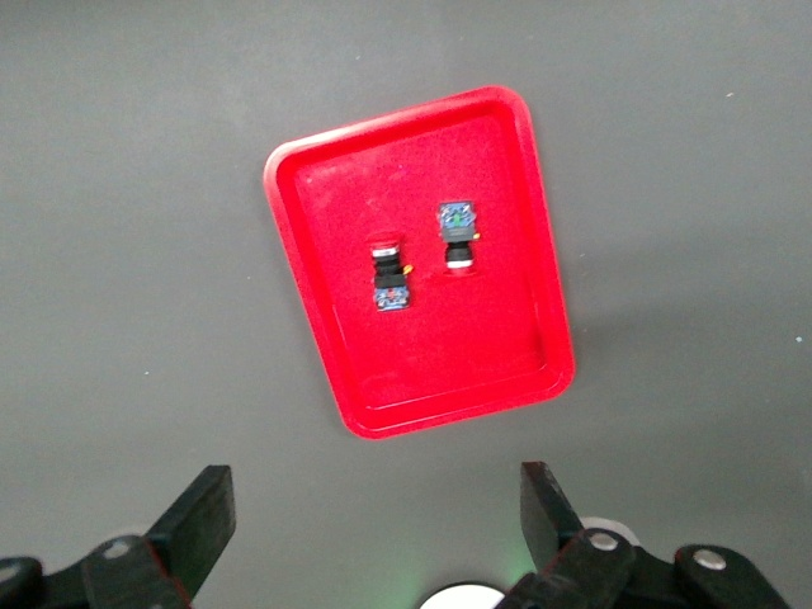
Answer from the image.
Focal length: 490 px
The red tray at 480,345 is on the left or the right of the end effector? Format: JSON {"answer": "right"}
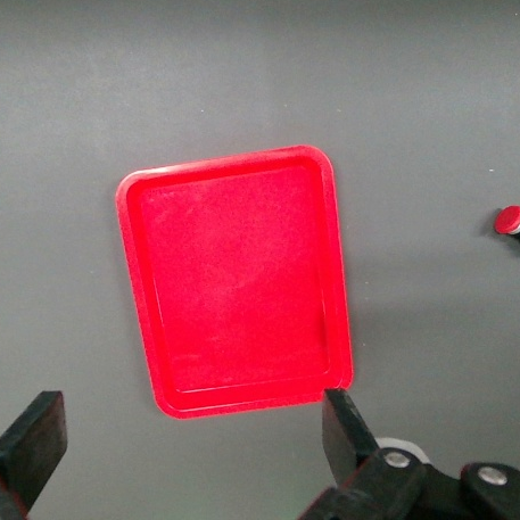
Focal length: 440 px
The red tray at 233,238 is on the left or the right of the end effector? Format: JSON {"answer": "right"}
